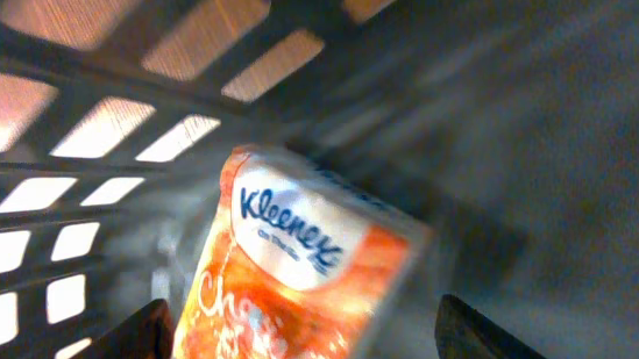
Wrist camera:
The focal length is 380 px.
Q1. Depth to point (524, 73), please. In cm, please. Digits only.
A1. 9.2

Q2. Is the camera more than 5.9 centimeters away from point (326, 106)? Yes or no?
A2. Yes

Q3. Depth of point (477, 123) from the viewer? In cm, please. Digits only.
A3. 9.7

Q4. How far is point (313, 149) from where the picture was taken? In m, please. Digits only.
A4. 0.115

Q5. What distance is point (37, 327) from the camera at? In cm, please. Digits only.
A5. 12.9

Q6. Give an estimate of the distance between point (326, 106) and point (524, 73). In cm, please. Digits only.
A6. 5.0

